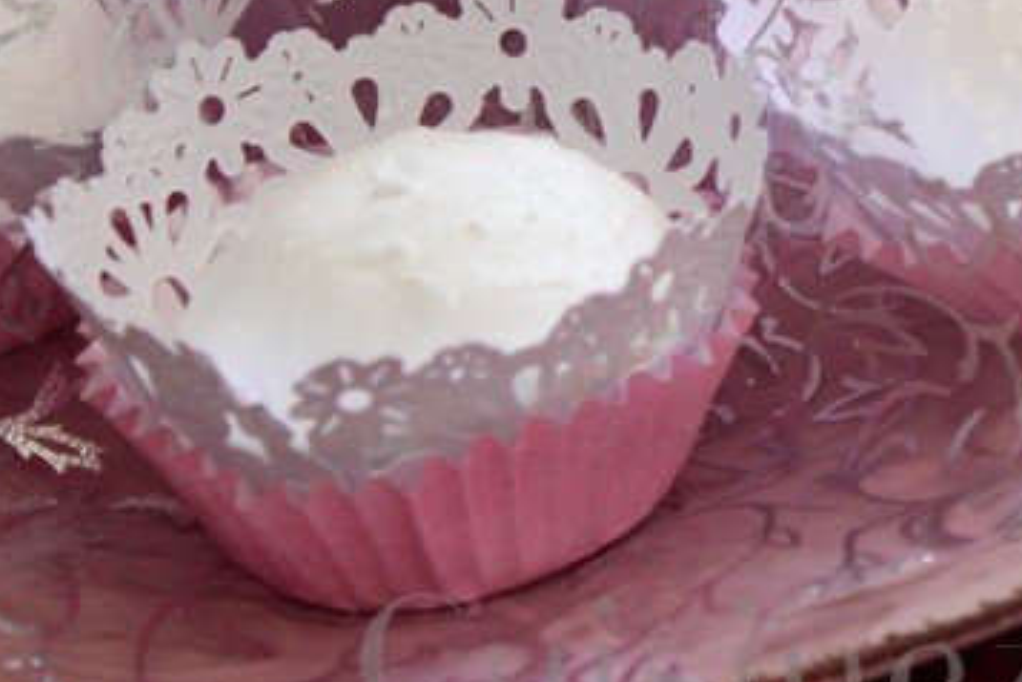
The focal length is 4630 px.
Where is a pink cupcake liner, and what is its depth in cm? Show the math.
Position in the image: (453, 494)
Endpoints: (201, 522), (694, 442)
Size in pixels = sqrt((694 - 201)^2 + (522 - 442)^2) = 499 px
Real size ≈ 5.3 cm
Depth = focal length * real size / size in pixels = 4630 * 5.3 / 499 = 49.2 cm
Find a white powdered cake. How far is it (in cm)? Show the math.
Position in the image: (413, 256)
Endpoints: (184, 319), (654, 199)
Size in pixels = sqrt((654 - 184)^2 + (319 - 199)^2) = 485 px
Real size ≈ 5.1 cm
Depth = focal length * real size / size in pixels = 4630 * 5.1 / 485 = 48.7 cm
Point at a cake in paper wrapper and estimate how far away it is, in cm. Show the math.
Position in the image: (470, 405)
Endpoints: (87, 376), (751, 222)
Size in pixels = sqrt((751 - 87)^2 + (376 - 222)^2) = 682 px
Real size ≈ 7.3 cm
Depth = focal length * real size / size in pixels = 4630 * 7.3 / 682 = 49.6 cm
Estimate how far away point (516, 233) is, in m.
0.491
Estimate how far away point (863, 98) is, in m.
0.520
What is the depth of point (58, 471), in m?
0.520
